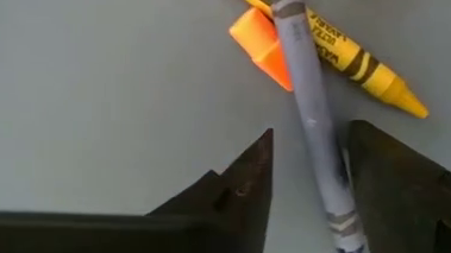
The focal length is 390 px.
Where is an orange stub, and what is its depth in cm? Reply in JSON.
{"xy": [261, 45], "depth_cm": 10.4}
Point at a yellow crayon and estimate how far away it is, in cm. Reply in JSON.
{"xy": [329, 43], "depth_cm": 10.3}
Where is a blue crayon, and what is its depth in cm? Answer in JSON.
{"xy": [308, 99], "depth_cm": 10.3}
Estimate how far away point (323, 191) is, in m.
0.111
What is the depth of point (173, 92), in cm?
11.4
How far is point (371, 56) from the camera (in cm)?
10.4
